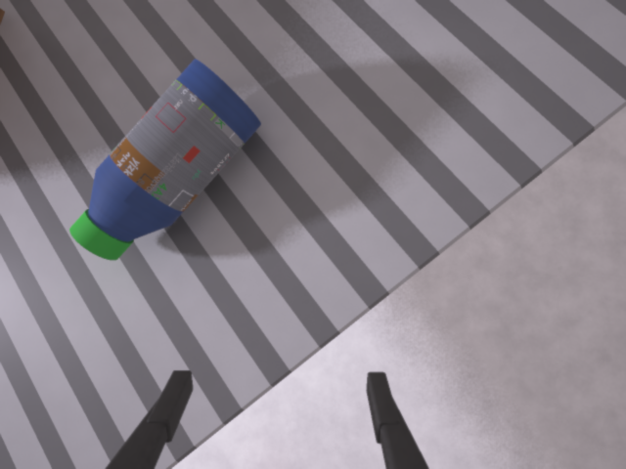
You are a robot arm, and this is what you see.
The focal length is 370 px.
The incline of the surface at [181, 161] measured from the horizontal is 48°.
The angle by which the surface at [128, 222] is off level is 57°.
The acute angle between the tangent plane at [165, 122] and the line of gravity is 86°.
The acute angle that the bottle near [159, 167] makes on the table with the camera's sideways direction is 47°.
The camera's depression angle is 76°.
